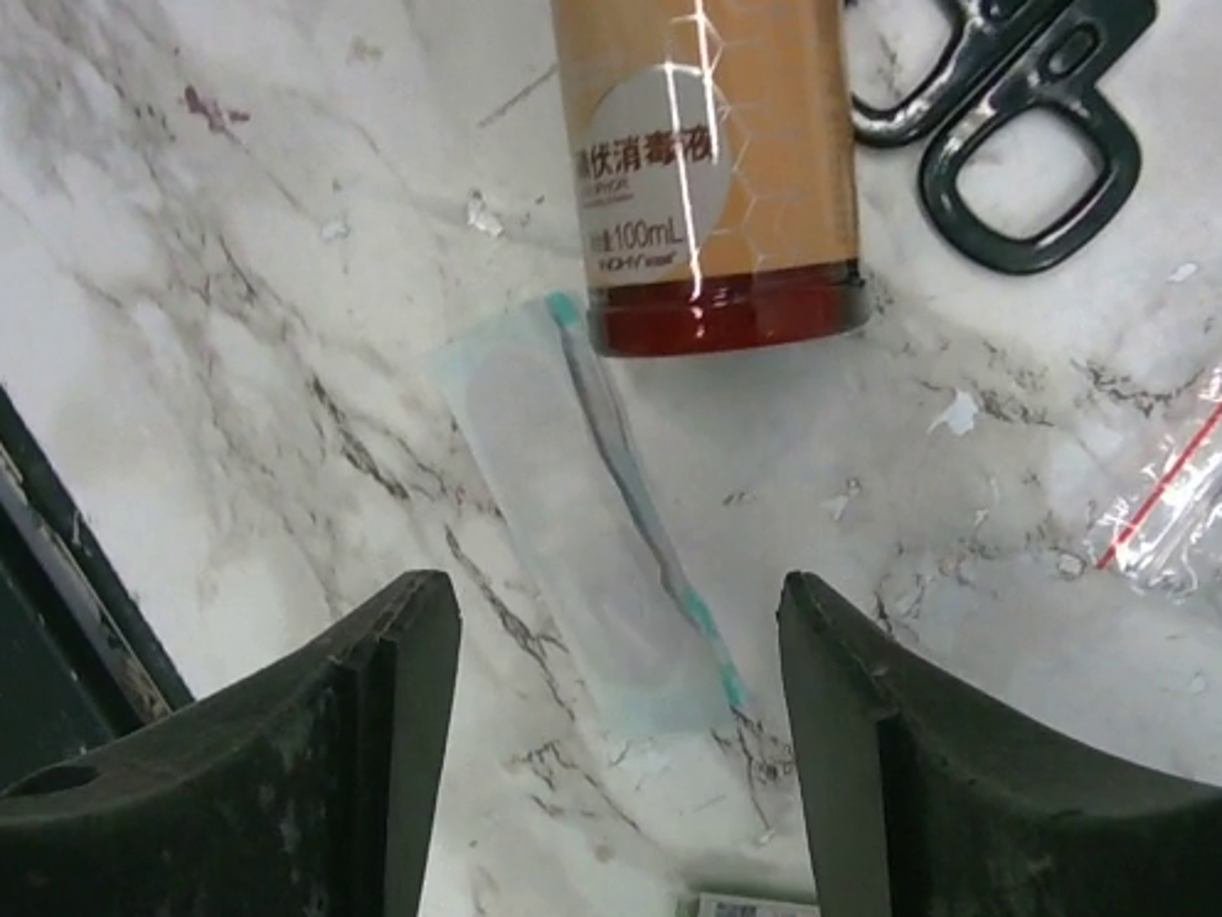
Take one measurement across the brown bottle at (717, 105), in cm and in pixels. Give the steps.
Actual size ≈ 4.1 cm
Edge pixels: (568, 116), (848, 97)
Size in pixels = √((848 - 568)² + (116 - 97)²) = 281 px
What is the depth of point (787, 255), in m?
0.14
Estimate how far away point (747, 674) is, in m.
0.19
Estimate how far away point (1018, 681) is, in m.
0.18
